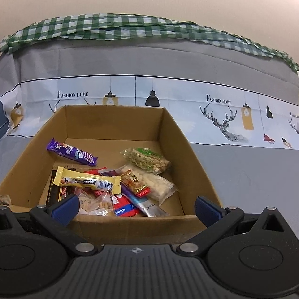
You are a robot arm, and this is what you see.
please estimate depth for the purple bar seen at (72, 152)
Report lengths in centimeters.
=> 35.7
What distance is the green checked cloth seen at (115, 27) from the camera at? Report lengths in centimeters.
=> 56.8
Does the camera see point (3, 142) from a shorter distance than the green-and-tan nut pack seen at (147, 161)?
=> no
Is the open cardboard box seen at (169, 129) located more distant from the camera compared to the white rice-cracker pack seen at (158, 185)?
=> yes
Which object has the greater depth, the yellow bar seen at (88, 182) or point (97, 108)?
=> point (97, 108)
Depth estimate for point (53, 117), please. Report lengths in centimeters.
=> 35.9
